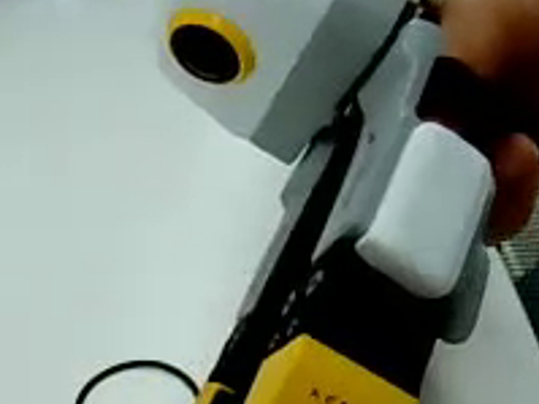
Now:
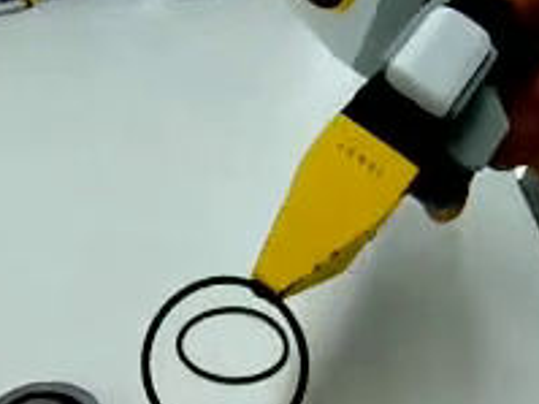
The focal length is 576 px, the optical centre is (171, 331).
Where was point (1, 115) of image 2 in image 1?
out of view
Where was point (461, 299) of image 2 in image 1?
hidden
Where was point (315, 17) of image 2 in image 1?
moved
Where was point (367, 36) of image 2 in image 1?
moved
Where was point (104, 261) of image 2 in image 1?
out of view
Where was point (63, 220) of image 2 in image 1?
out of view
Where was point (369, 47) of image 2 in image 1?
moved
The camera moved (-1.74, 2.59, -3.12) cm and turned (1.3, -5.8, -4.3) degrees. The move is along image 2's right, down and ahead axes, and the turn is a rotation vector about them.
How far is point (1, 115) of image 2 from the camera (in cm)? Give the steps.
Match in image 1: out of view, so can't triangulate
Depth ≈ 47.4 cm
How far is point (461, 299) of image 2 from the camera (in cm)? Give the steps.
Match in image 1: hidden, so can't triangulate
Depth ≈ 24.1 cm
